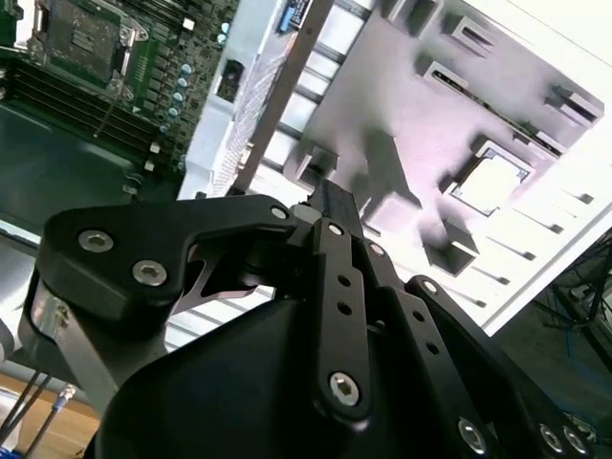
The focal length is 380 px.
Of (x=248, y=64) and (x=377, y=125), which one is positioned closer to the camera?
(x=248, y=64)

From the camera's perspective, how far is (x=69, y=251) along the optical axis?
0.068 metres

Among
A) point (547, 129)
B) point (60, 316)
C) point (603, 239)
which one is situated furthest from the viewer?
point (603, 239)

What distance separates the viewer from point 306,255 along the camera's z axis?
0.110m

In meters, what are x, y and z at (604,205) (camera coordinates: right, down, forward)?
(0.300, -0.022, 0.374)

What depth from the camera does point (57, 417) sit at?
858 mm

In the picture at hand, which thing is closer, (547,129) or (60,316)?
(60,316)

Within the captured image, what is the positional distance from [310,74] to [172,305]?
12.18 inches

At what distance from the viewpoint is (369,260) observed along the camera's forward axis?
11.7cm

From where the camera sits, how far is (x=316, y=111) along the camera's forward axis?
35.1 centimetres

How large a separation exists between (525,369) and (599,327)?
646 millimetres

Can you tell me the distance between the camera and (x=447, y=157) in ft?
1.179

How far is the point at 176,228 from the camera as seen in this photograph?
0.287ft

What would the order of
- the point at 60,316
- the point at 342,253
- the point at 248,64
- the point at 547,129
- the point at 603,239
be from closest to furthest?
the point at 60,316
the point at 342,253
the point at 248,64
the point at 547,129
the point at 603,239

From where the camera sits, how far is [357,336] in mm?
76

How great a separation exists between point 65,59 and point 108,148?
0.083 m

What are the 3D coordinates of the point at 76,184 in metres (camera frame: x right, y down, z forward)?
(-0.194, -0.037, 0.321)

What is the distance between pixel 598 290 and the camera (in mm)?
1090

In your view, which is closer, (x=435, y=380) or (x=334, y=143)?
(x=435, y=380)

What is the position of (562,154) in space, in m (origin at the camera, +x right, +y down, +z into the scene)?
(0.240, -0.068, 0.349)

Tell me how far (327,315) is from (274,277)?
0.120ft

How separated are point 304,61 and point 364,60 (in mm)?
52

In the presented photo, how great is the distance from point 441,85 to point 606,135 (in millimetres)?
161
